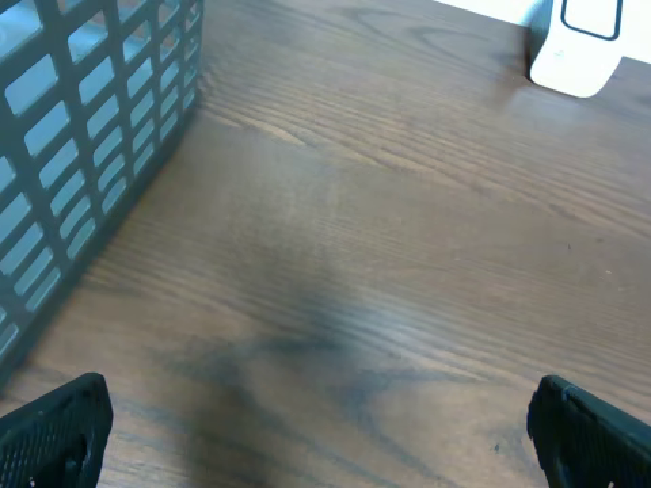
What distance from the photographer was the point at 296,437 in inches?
10.51

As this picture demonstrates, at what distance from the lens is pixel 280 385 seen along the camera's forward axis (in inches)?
11.06

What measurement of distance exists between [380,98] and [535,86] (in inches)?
8.15

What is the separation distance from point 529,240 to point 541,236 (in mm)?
15

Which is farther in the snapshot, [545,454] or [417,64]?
[417,64]

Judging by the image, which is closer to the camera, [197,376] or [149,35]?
[149,35]

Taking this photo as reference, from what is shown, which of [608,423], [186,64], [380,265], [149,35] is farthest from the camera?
[380,265]

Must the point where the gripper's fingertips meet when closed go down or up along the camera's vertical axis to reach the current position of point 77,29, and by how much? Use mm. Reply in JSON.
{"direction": "up", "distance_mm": 121}

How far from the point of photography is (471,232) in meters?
0.382

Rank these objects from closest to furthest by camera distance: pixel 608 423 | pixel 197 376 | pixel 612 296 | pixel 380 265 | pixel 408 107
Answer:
pixel 608 423 → pixel 197 376 → pixel 380 265 → pixel 612 296 → pixel 408 107

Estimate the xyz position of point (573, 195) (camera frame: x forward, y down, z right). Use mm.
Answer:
(432, -47, 242)

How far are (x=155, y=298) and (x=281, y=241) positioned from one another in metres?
0.100

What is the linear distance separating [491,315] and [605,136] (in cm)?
29.9

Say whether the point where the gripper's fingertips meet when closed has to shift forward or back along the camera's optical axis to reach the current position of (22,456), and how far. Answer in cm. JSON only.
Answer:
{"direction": "back", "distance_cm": 2.6}

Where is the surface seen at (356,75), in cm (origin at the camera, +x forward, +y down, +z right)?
(46.5, -17.8, 3.2)

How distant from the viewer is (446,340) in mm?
323

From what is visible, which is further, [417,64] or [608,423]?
[417,64]

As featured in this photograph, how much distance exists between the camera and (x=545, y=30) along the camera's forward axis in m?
0.503

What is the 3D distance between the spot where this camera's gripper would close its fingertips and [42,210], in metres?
0.179

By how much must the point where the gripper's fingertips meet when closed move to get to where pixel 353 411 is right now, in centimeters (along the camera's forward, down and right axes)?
(18.7, 7.4, 2.0)

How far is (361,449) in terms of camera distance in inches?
10.67

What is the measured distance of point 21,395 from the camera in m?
0.247

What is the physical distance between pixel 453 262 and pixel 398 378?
11.3 centimetres

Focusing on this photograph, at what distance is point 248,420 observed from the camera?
0.873ft

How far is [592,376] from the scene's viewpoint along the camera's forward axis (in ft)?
1.087

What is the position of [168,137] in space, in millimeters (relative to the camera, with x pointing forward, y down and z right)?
(329, -80, -118)

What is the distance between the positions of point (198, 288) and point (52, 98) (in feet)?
0.517
